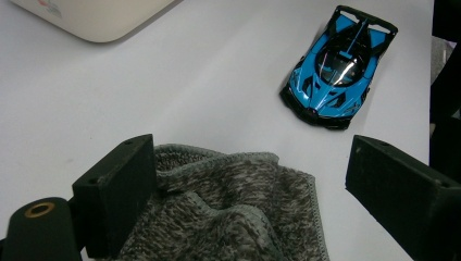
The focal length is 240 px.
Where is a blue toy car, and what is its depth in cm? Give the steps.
Position in the image: (325, 89)
Opposite edges: (309, 50), (368, 84)
Size in pixels = √((368 − 309)² + (84 − 50)²) = 68 px
Actual size ≈ 6.3 cm
Depth = focal length × actual size / size in pixels = 240 × 6.3 / 68 = 22.2 cm
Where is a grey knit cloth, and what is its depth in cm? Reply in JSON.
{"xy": [233, 211], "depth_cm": 12.5}
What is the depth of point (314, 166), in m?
0.191
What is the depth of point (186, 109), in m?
0.209
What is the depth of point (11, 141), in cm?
17.9
